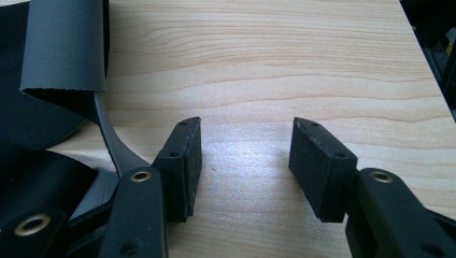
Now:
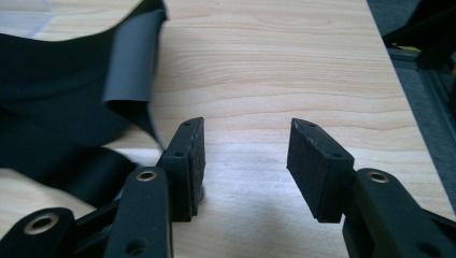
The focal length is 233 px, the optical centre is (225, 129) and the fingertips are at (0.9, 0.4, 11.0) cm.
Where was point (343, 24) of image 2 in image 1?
out of view
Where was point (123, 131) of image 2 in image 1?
[77, 128]
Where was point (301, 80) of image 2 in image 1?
[307, 58]
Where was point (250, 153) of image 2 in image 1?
[245, 150]
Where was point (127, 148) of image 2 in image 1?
[86, 150]
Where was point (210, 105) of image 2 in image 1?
[194, 91]
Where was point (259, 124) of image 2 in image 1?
[257, 115]
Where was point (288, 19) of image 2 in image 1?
out of view
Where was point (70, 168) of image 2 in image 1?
[4, 179]
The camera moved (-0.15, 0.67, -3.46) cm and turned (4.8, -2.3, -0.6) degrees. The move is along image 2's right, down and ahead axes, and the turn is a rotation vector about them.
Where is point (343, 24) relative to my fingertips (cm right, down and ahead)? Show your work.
Match in image 1: out of view, so can't triangulate
Estimated depth: about 22.3 cm
Right of the camera: about 11.5 cm
Down from the camera: about -10.2 cm
From the fingertips = (right, down, depth) - fingertips = (11.5, -10.2, 22.3) - (0.9, 0.4, 11.0) = (10.6, -10.6, 11.3) cm
Between the fingers? no
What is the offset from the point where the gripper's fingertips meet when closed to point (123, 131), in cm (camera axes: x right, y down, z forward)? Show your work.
Match in image 1: (77, 128)
Lens distortion: small
Without the rotation = (77, 128) rotated by (-4.8, 2.3, 0.6) degrees = (89, 146)
Shift in x = 89 - 123 = -34 px
Pixels from centre = 89 - 225 = -136 px
Depth = (focal length * move right - pixels from centre * move ahead) / shift = (233 * (-0.15) - (-136) * (-3.46)) / (-34) = (-34.95 - 470.56) / (-34) = -505.51 / (-34) = 14.9 cm
Right of the camera = (x - centre x) * depth / focal length = (123 - 225) * 14.9 / 233 = -6.5 cm
Down from the camera = (y - centre y) * depth / focal length = (131 - 129) * 14.9 / 233 = 0.1 cm
From the fingertips = (right, down, depth) - fingertips = (-6.5, 0.1, 14.9) - (0.9, 0.4, 11.0) = (-7.4, -0.3, 3.9) cm
Between the fingers? no
